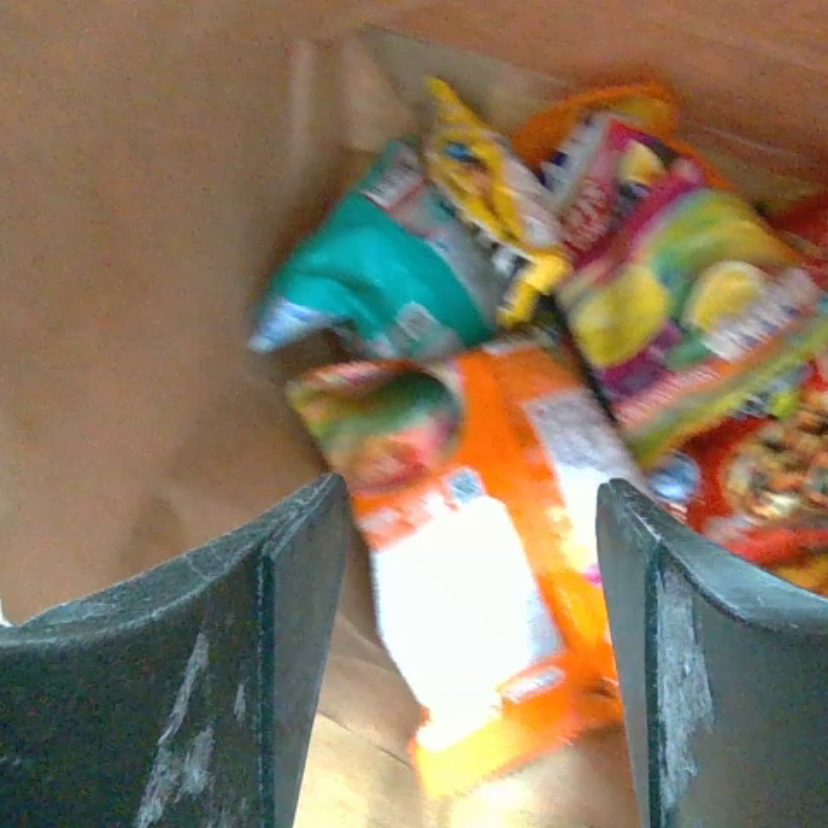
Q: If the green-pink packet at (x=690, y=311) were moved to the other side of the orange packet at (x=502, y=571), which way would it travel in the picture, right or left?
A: Left.
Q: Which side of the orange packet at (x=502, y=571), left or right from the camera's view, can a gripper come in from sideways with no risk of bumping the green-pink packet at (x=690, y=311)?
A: Left.
